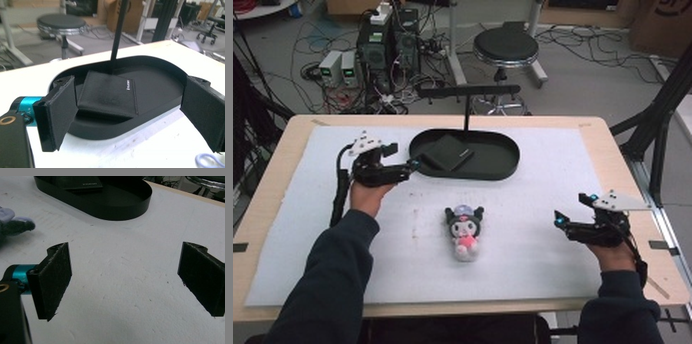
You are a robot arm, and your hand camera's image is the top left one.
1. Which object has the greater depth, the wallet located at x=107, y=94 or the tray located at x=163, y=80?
Looks like the tray.
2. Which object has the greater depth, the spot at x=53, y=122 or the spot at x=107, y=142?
Looks like the spot at x=107, y=142.
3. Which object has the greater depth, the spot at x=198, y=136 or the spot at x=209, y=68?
Looks like the spot at x=209, y=68.
